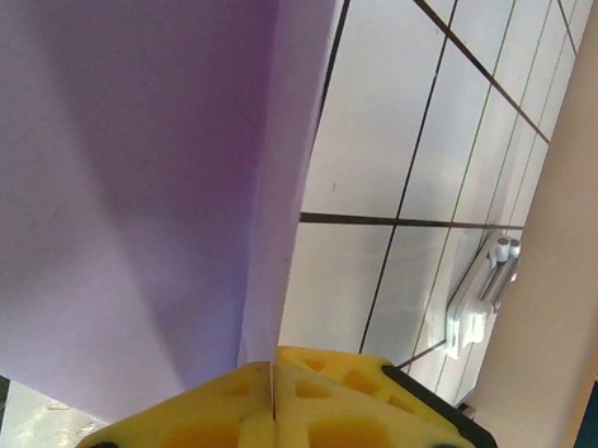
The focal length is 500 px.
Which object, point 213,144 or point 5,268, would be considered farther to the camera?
point 213,144

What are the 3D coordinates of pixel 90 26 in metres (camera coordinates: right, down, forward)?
(-0.043, -0.041, 0.099)

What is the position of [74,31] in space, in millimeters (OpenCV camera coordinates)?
(-46, -39, 97)

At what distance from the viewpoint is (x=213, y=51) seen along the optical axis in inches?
5.05

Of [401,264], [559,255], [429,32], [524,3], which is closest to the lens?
[429,32]

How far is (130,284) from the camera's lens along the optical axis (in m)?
0.125

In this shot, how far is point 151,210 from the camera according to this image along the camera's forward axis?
0.124 m

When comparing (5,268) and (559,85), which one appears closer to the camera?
(5,268)

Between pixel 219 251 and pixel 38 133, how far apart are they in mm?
65

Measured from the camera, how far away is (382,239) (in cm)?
26.3

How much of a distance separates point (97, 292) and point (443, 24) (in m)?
0.213

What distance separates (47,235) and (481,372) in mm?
679

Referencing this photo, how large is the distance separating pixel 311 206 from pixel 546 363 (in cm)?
57.1

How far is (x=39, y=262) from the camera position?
10.4cm

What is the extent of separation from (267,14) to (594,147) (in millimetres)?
600

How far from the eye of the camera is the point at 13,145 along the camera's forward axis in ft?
0.305

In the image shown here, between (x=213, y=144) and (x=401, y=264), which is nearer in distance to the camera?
(x=213, y=144)

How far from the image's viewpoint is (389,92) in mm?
221

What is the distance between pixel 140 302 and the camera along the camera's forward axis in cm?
12.9

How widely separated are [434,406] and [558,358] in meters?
0.572

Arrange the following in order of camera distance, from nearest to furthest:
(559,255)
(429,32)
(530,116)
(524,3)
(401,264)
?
(429,32), (401,264), (524,3), (530,116), (559,255)

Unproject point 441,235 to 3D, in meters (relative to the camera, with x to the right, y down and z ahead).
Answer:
(0.094, 0.007, 0.346)

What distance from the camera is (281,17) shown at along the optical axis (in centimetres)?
14.0
